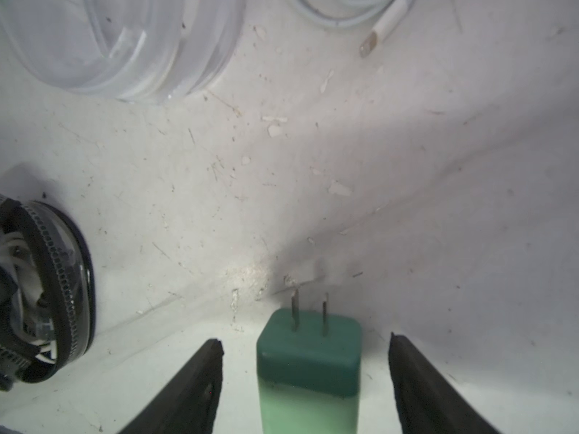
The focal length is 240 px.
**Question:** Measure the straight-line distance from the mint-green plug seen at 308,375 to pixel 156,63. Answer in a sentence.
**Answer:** The distance separating the mint-green plug seen at 308,375 and pixel 156,63 is roughly 11.7 cm.

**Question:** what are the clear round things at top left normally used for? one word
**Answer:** Storage

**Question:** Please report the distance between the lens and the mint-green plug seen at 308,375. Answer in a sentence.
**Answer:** The distance between the camera and the mint-green plug seen at 308,375 comes out to 9.4 cm.

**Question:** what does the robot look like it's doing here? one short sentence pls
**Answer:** It seems to be lining up its gripper to grasp a green two-pronged plug.

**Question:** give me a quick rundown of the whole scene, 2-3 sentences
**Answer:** A green two-pronged plug sits between two dark gripper fingers on a scuffed white surface. Clear round plastic containers are at the top left, with part of a pale cable along the top edge. A round black item with a zipper-like edge is partly visible on the left.

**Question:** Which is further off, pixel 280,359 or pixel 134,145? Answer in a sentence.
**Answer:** Comparing how far pixel 280,359 and pixel 134,145 are from the camera, the farther is pixel 134,145.

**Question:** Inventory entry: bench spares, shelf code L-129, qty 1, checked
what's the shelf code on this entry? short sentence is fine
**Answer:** The shelf code is L-129.

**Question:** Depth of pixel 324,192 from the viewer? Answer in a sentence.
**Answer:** Pixel 324,192 sits 10.3 cm from the camera.

